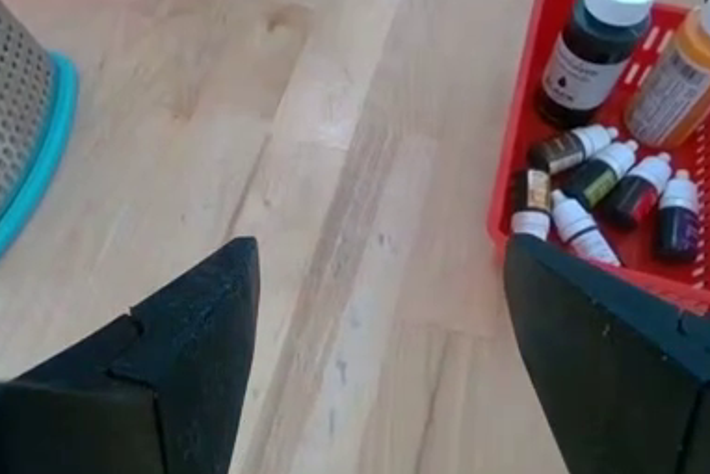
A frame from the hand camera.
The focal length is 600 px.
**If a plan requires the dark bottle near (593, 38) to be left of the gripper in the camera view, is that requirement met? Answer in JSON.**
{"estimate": "no"}

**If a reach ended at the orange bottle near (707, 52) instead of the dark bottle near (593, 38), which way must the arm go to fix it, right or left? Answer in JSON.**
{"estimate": "left"}

